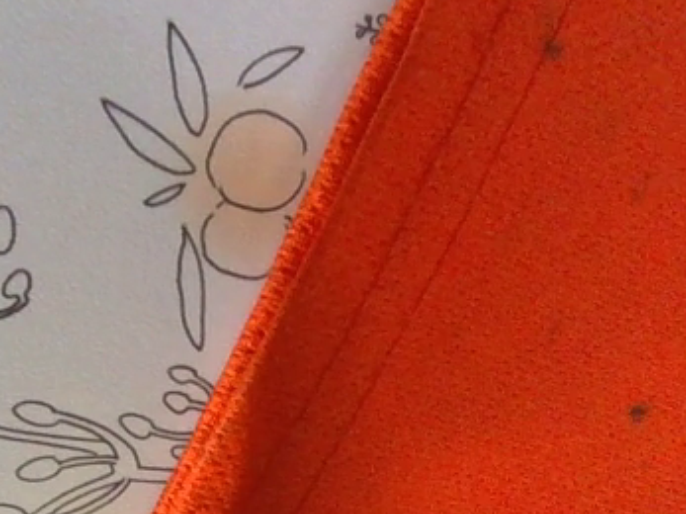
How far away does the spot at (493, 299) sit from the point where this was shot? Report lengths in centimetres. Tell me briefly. 9.2 cm from the camera.
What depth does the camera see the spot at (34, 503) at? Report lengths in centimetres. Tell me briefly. I'd say 7.9 cm.
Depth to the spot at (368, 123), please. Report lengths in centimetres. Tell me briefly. About 8.1 cm.
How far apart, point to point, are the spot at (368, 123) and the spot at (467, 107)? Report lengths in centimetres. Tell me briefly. Somewhere around 1.1 cm.
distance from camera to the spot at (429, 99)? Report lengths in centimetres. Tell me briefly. 8.3 cm, roughly.
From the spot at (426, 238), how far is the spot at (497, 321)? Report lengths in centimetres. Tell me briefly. Around 1.5 cm.
